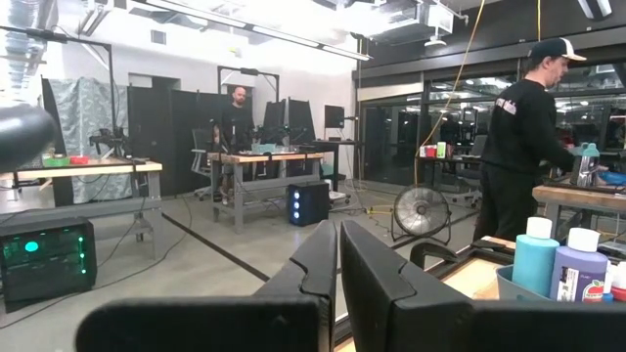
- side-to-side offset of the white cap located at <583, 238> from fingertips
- right 32.9 cm
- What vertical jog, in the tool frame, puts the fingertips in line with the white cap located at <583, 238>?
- down 15.2 cm
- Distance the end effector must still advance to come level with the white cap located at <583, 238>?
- approximately 25.3 cm
